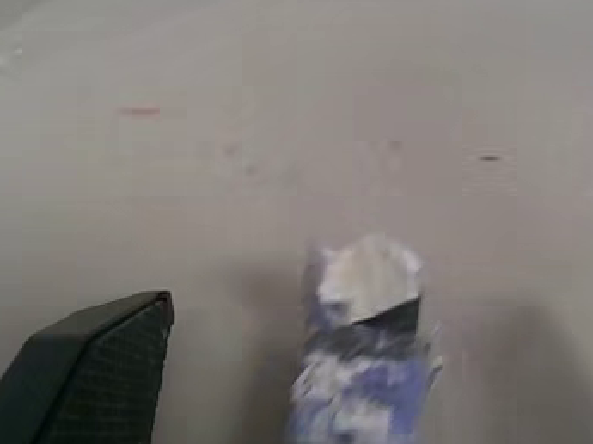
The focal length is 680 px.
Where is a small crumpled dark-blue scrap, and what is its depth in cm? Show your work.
Location: (348, 410)
Edge pixels: (291, 400), (419, 421)
Size in pixels = sqrt((419 - 291)**2 + (421 - 400)**2) = 130 px
Real size ~ 1.6 cm
Distance from the camera = focal length * real size / size in pixels = 680 * 1.6 / 130 = 8.4 cm
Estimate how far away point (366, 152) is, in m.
0.150
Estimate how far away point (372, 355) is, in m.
0.090
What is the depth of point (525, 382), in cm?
10.7
